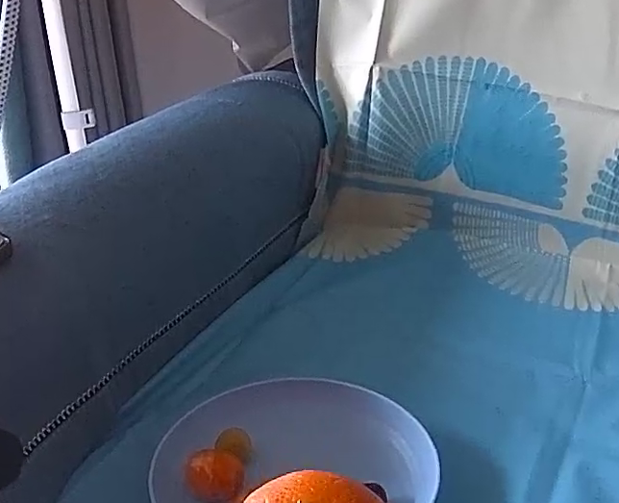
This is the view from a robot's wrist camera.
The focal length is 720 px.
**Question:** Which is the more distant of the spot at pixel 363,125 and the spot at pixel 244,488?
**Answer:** the spot at pixel 363,125

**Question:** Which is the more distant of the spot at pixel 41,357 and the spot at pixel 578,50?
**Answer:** the spot at pixel 578,50

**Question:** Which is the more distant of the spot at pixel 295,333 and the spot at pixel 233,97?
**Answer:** the spot at pixel 233,97

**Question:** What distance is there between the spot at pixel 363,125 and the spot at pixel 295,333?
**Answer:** around 30.0 cm

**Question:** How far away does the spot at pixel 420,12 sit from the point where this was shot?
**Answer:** around 80.0 cm

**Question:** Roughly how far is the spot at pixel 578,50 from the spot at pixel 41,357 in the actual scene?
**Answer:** around 62.3 cm

